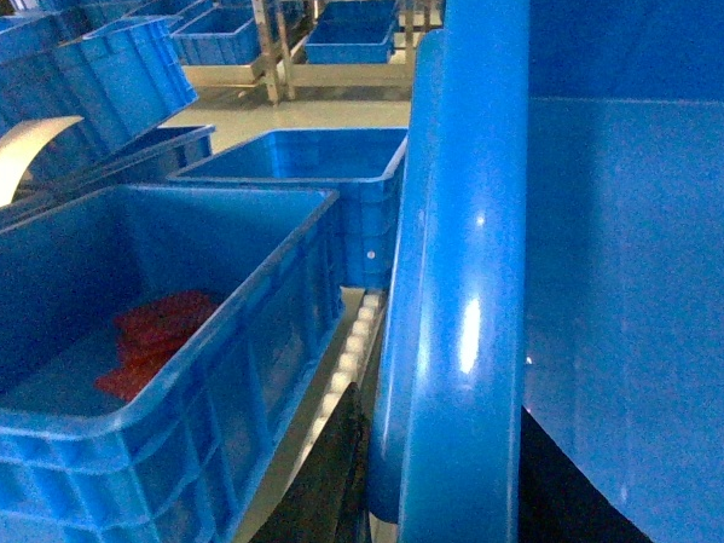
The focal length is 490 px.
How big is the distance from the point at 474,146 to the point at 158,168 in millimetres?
936

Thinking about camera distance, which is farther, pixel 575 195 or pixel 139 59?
pixel 139 59

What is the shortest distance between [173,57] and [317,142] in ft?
1.051

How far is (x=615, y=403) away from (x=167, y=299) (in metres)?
0.576

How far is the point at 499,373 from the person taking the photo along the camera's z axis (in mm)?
69

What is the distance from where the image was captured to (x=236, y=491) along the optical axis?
1.204 ft

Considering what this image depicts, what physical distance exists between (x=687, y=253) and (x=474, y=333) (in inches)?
8.48

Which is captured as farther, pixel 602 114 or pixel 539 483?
pixel 602 114

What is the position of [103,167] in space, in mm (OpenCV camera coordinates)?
(-410, -165, 794)

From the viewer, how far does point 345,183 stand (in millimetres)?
625

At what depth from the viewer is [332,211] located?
0.571m

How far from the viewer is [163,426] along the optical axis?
271mm

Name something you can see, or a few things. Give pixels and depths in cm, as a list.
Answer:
- box (468, 301): 7.3 cm

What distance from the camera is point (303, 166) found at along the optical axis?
3.455ft

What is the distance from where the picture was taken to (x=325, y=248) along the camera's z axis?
55.9cm

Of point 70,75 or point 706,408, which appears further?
point 70,75

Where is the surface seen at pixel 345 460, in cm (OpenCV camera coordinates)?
(-0.3, 3.1, 7.8)

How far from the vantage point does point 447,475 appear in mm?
64
